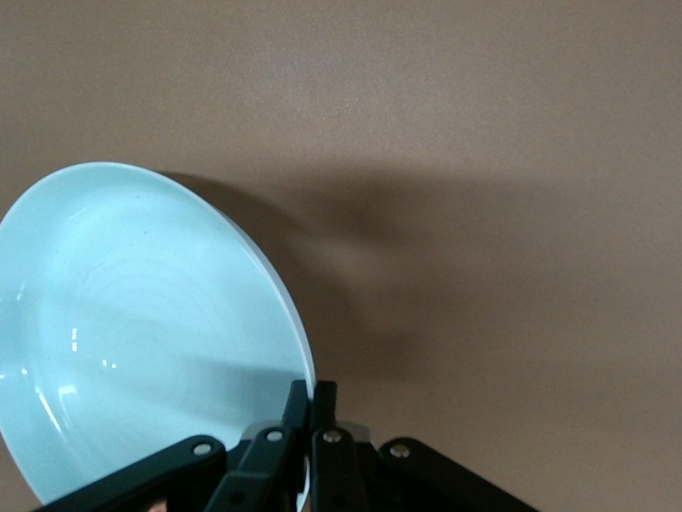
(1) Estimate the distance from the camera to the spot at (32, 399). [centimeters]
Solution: 18.2
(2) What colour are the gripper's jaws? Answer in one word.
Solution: Black
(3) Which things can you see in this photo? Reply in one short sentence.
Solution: A pale blue plate and a black gripper are in view against a plain brownish surface.
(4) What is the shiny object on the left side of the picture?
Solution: A round plate
